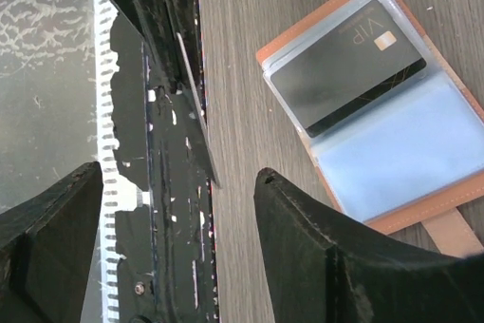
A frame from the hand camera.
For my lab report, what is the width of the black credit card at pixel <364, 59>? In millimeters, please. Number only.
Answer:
53
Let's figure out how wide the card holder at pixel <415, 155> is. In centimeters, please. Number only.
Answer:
10.0
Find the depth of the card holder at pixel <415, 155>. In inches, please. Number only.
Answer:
9.9
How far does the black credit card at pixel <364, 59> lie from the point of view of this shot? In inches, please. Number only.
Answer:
10.4
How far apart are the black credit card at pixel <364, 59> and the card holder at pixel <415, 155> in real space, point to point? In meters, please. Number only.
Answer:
0.067
